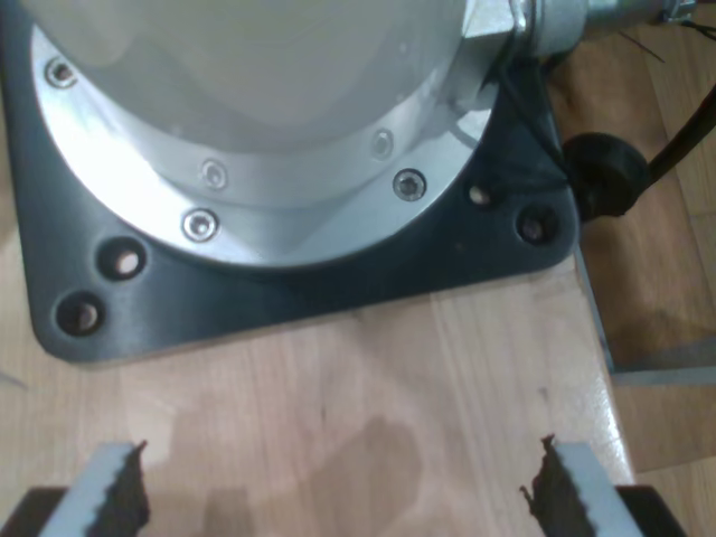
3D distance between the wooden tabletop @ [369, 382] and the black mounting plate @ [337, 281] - 0.028 meters
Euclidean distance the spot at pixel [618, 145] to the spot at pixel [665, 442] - 0.821 meters
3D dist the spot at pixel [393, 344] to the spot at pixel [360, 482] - 0.037 meters
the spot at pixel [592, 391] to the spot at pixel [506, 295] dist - 0.034 meters
